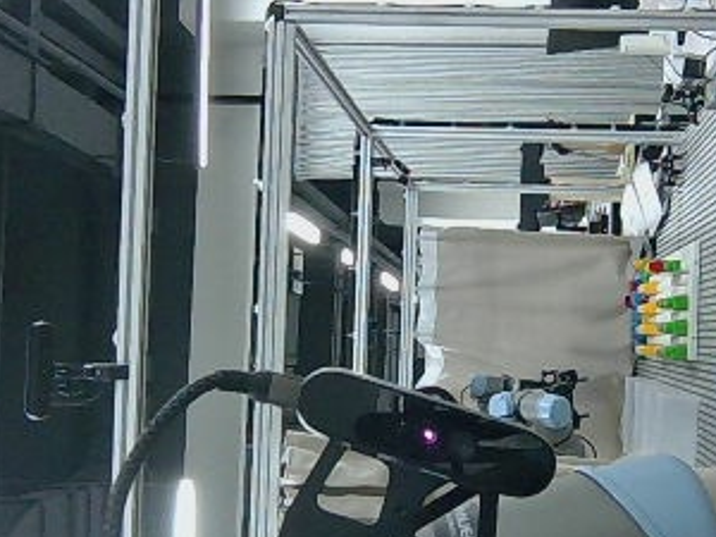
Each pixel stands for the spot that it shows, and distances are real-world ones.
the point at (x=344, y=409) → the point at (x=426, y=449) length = 3.0 centimetres
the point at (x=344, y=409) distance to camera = 36.8 centimetres
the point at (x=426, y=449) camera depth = 36.3 centimetres
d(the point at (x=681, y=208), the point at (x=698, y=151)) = 27.9 centimetres
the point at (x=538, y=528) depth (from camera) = 45.5 centimetres
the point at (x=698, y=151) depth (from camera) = 280.1 centimetres
